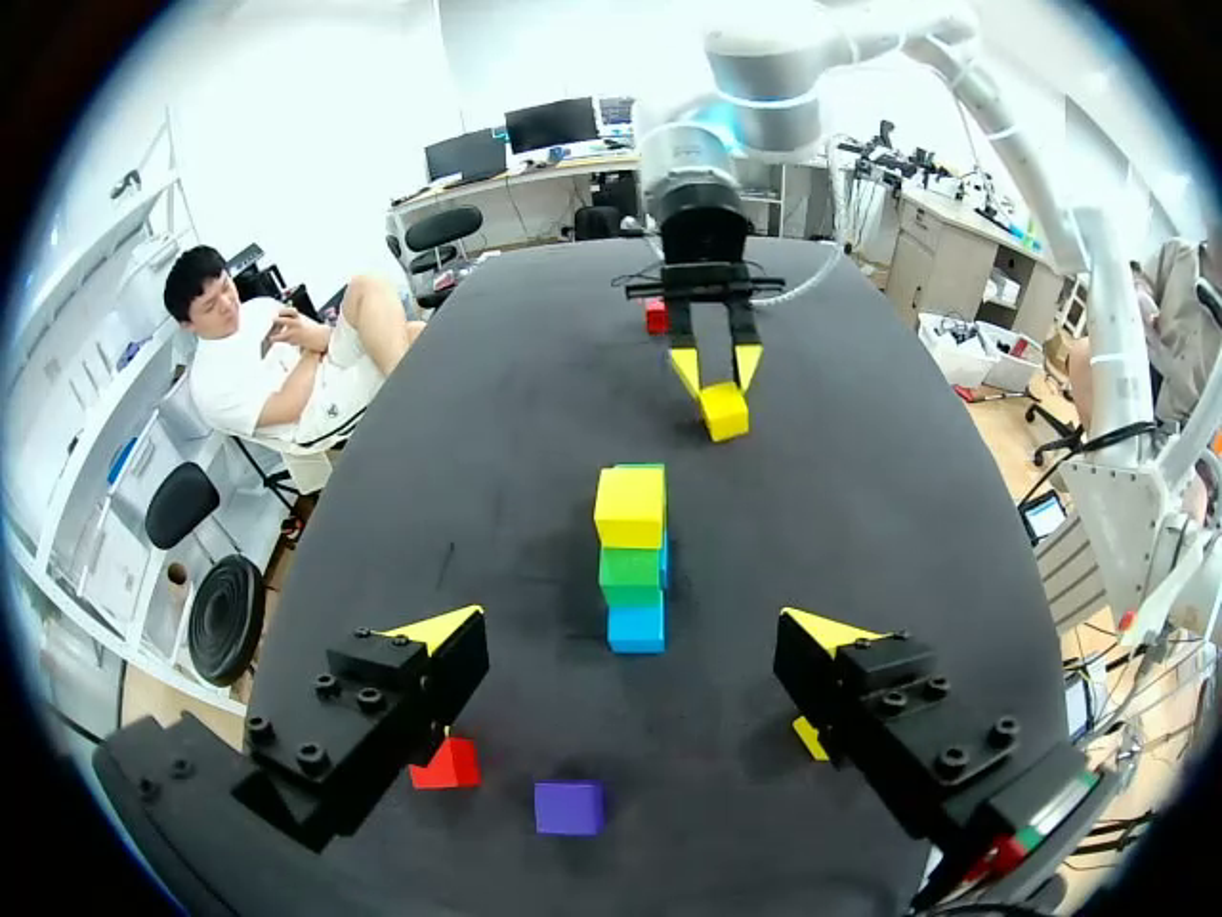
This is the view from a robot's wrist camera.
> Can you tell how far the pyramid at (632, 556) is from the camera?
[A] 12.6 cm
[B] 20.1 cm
[B] 20.1 cm
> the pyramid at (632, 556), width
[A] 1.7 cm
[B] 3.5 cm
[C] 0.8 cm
[B] 3.5 cm
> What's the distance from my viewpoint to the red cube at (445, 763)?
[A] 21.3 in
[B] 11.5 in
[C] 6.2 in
[C] 6.2 in
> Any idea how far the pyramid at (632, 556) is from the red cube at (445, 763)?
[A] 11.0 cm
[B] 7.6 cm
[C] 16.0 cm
[C] 16.0 cm
